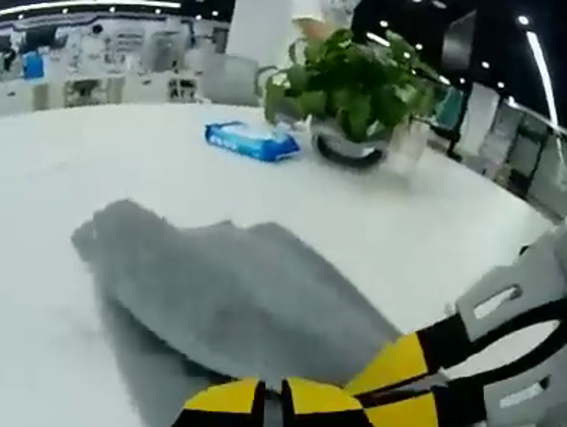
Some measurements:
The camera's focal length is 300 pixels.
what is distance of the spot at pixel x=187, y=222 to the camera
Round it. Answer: Approx. 31 centimeters
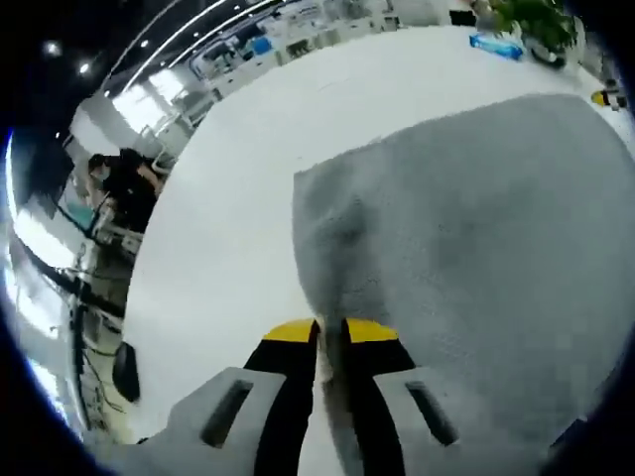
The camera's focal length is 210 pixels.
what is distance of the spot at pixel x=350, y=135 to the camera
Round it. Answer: Approx. 24 centimeters
